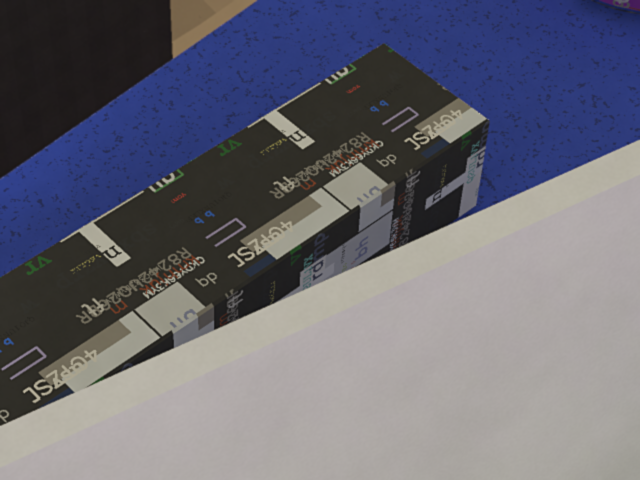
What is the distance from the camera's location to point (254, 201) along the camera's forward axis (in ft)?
1.46

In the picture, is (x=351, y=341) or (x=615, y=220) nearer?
(x=351, y=341)

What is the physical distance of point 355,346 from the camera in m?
0.26

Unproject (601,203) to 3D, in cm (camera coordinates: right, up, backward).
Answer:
(4.9, 0.6, -27.5)

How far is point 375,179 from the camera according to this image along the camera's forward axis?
45.2cm

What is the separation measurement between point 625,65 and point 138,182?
0.570 ft

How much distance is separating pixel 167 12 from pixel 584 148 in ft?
1.88

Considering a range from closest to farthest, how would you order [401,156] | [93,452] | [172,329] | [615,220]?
[93,452], [615,220], [172,329], [401,156]

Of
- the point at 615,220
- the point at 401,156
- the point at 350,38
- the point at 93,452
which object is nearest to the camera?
the point at 93,452

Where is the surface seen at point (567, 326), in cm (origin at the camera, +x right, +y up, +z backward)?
(4.7, -1.6, -30.0)

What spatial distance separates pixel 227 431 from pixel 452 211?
0.24 m

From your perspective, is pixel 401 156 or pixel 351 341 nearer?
pixel 351 341

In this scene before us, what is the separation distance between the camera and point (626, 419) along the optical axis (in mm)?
347

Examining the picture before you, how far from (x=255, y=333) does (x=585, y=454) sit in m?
0.12

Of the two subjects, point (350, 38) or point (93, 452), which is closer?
point (93, 452)

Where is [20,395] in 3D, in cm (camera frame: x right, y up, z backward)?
(-7.5, -3.9, -39.8)

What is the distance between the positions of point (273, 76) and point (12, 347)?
164 millimetres

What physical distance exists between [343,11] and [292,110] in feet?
0.33

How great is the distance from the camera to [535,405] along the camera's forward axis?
317 millimetres

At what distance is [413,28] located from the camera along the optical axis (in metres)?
0.55

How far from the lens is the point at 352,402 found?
0.28m

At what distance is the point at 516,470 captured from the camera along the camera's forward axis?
334mm

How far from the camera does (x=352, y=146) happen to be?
0.46 meters
